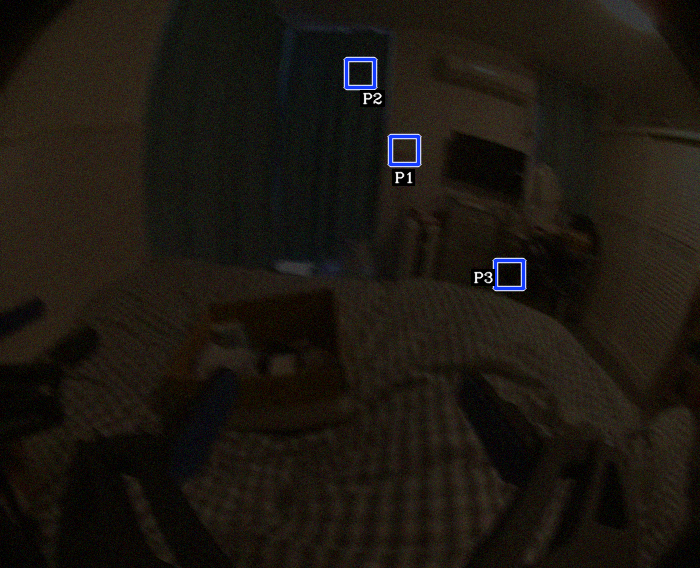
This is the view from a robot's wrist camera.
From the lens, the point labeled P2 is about 1.82 meters away.
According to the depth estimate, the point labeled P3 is 1.44 meters from the camera.
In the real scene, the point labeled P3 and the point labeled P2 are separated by 2.03 meters, point to point.
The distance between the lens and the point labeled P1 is 2.05 meters.
